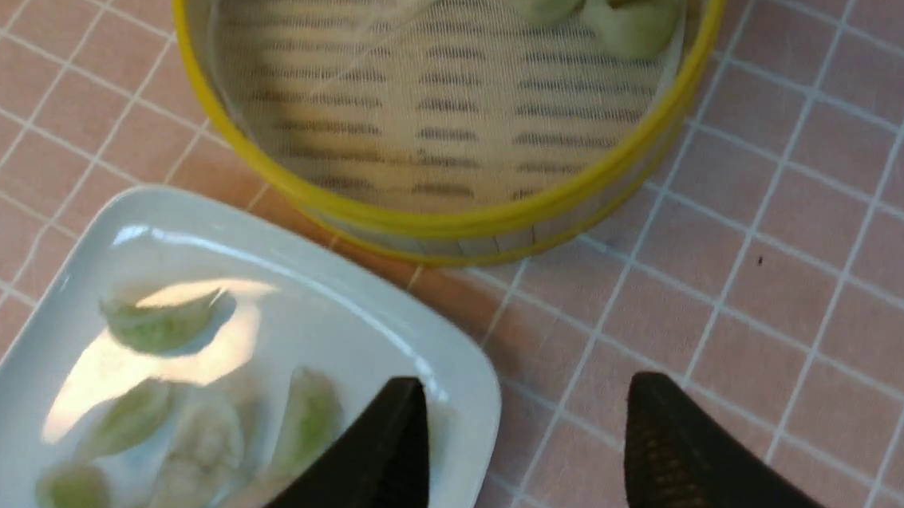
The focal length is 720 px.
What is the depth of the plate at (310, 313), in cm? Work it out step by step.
True span: about 23.6 cm
Opposite edges: (10, 350), (481, 351)
Span in pixels = sqrt((481 - 10)^2 + (351 - 350)^2) = 471 px
Depth = focal length * true span / span in pixels = 720 * 23.6 / 471 = 36.1 cm
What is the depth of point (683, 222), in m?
0.361
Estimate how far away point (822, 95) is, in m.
0.371
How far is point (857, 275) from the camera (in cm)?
34.8
